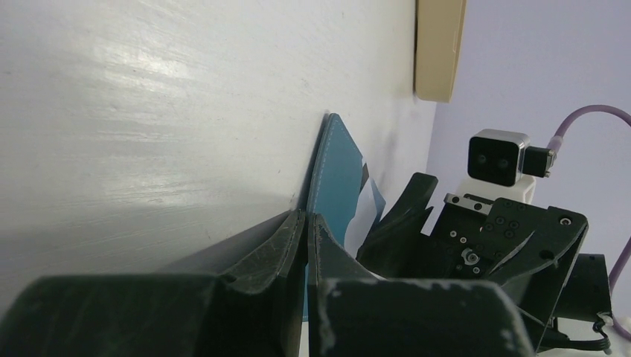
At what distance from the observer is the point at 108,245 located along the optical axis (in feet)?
0.230

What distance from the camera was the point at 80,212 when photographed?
6.4cm

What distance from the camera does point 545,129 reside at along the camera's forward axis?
0.674 meters

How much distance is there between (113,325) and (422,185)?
28.3cm

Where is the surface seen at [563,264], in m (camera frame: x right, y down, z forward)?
(0.161, 0.054, 0.211)

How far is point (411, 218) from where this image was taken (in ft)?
0.854

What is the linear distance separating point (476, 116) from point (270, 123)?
0.723 m

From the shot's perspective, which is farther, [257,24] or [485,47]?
[485,47]

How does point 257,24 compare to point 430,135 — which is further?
point 430,135

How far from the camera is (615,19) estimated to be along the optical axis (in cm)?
61.2

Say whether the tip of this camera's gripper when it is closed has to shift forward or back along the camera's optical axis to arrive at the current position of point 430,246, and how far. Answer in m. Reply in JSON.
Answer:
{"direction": "forward", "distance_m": 0.122}

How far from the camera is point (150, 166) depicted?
0.252 feet

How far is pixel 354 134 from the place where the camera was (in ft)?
0.706

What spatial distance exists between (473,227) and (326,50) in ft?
0.641

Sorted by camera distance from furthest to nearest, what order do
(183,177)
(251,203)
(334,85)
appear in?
1. (334,85)
2. (251,203)
3. (183,177)

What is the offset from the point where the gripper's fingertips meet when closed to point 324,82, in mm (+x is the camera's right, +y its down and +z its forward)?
(7, -66, 11)

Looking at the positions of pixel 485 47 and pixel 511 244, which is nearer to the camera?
pixel 511 244

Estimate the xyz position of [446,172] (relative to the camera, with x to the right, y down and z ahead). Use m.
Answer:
(0.298, -0.022, 0.762)

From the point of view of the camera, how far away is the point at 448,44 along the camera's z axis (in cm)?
34.5

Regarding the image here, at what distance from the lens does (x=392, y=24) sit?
262 millimetres

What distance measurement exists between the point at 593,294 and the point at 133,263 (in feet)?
1.058

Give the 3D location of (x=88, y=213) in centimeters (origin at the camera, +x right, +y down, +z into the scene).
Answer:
(-4.7, 0.6, 6.5)

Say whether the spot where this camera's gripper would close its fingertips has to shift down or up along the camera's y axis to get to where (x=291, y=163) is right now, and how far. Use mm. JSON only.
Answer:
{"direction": "up", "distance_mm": 25}

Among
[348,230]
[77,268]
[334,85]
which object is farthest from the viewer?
[348,230]

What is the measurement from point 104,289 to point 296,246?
70 millimetres

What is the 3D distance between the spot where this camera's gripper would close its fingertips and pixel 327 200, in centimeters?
2.0

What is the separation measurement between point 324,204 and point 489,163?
0.188 metres
